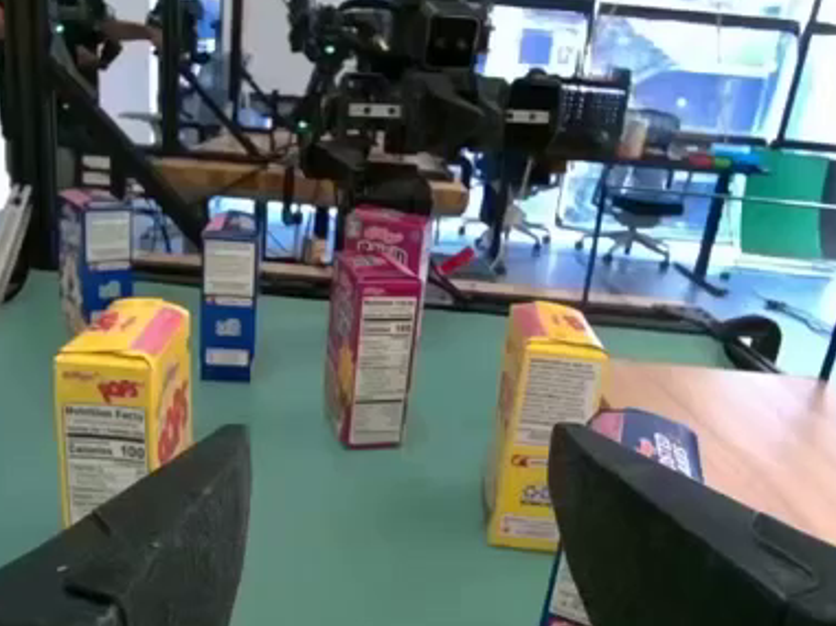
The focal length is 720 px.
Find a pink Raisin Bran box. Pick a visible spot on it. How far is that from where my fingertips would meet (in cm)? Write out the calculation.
Where the fingertips would meet: pixel (423, 462), depth ~ 10.9 cm
Pink Raisin Bran box: pixel (371, 326), depth ~ 45.6 cm
Ahead = object depth - fingertip depth = 45.6 - 10.9 = 34.7 cm
Right of the fingertips ~ 0.1 cm
Down from the fingertips ~ -2.8 cm
Total distance = sqrt(ahead**2 + right**2 + down**2) = sqrt(34.7**2 + 0.1**2 + (-2.8)**2) = 34.8 cm
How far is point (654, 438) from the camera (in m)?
0.25
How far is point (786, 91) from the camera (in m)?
3.83
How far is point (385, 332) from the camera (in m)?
0.46
